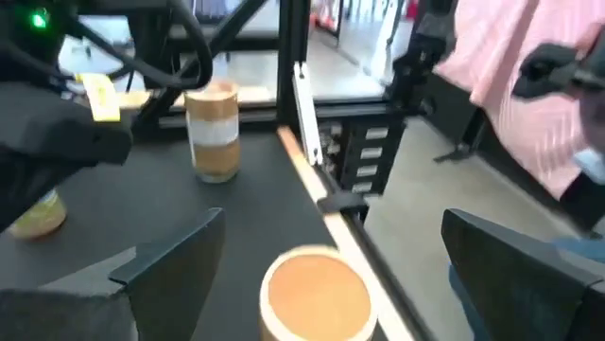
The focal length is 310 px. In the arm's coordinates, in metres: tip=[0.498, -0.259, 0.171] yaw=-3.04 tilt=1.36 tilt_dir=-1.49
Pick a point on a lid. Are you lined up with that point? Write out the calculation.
Lid: pixel (317, 290)
Where the gripper would land, going straight down: (316, 319)
Offset right in the image ~ 0.001 m
Offset up in the image ~ 0.015 m
Image right, in the arm's axes = (cos(yaw), sin(yaw)) = (cos(-3.04), sin(-3.04)) = (-0.995, -0.101)
Image up, in the arm's axes = (-sin(yaw), cos(yaw)) = (0.101, -0.995)
Move = offset right * image right + offset up * image up = 0.001 * (-0.995, -0.101) + 0.015 * (0.101, -0.995) = (0.001, -0.015) m
Goal = tip + move = (0.498, -0.259) + (0.001, -0.015) = (0.499, -0.274) m
Distance to move = sqrt(0.001**2 + (-0.015)**2) = 0.015 m
Lined up (within 0.02 m)? 0.015 < 0.02, so yes
